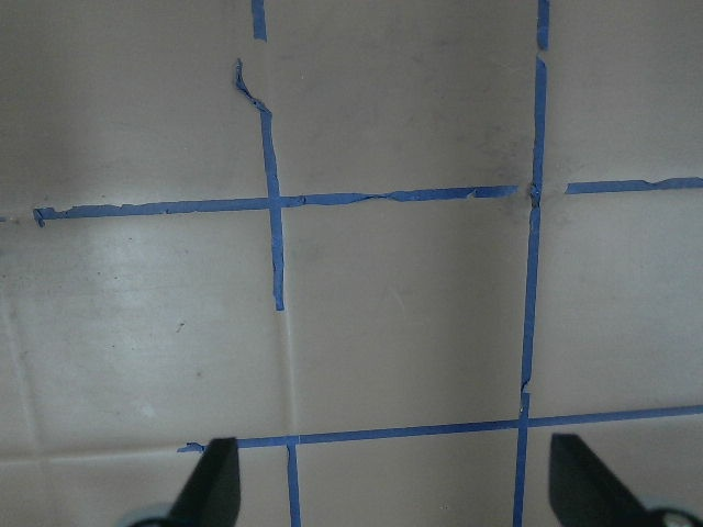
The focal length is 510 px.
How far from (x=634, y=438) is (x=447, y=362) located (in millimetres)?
225

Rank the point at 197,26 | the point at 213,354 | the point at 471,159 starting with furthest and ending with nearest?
the point at 213,354 → the point at 471,159 → the point at 197,26

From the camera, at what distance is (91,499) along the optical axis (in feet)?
1.667

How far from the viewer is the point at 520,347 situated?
499mm

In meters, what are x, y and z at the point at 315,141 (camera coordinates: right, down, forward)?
(-0.037, -0.103, 0.438)

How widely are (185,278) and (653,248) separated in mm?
439

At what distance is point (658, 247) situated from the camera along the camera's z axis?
48.3 centimetres

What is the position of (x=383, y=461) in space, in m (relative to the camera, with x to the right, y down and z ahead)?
(0.026, 0.207, 0.520)

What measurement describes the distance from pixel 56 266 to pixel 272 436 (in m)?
0.256

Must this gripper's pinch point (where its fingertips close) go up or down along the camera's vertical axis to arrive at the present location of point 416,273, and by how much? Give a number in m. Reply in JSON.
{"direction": "up", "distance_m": 0.047}

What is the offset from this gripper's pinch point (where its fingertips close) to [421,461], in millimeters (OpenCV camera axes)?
(54, 148, 363)

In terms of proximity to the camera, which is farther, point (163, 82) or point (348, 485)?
point (348, 485)

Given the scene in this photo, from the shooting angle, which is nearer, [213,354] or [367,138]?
[367,138]

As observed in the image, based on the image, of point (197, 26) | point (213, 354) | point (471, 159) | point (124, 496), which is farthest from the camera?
point (124, 496)

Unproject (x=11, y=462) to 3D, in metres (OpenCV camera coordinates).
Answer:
(-0.339, 0.199, 0.493)

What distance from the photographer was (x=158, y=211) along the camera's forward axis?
0.443 metres

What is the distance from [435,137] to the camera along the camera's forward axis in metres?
0.444

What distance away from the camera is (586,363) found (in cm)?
50.8

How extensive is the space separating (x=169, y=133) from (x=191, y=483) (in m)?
0.369

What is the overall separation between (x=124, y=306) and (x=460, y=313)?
0.312m

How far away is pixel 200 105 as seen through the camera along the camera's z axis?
0.424 metres

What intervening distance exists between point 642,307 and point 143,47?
0.510 m

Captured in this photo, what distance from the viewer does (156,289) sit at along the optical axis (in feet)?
1.509

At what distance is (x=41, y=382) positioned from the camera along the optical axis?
18.68 inches

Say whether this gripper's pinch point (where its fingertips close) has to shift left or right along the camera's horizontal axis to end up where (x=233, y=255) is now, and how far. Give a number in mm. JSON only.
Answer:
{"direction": "left", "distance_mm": 123}

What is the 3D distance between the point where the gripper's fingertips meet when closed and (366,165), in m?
0.320

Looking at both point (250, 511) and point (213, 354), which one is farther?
point (250, 511)
